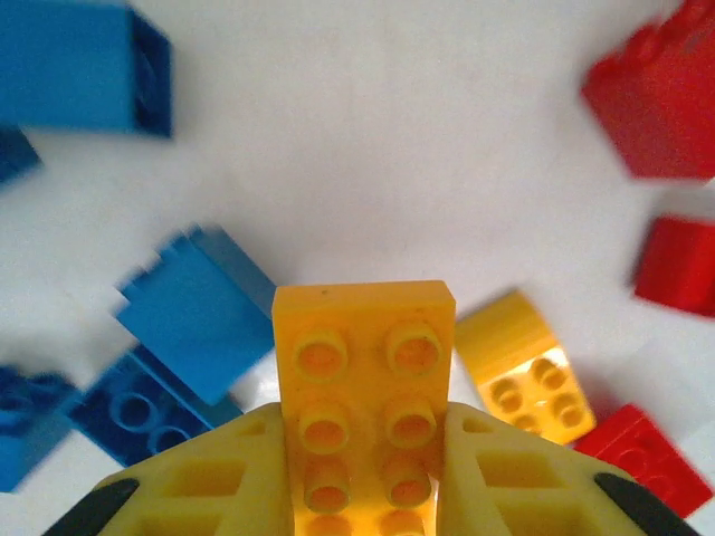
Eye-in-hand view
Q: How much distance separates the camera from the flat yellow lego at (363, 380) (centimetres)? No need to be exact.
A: ~8 cm
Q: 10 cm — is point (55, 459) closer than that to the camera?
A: No
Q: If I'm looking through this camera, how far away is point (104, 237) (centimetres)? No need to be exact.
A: ~15 cm
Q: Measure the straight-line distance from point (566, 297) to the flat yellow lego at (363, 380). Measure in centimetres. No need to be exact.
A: ~11 cm
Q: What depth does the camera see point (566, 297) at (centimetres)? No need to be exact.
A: ~16 cm
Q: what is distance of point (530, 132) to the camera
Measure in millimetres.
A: ~149 mm
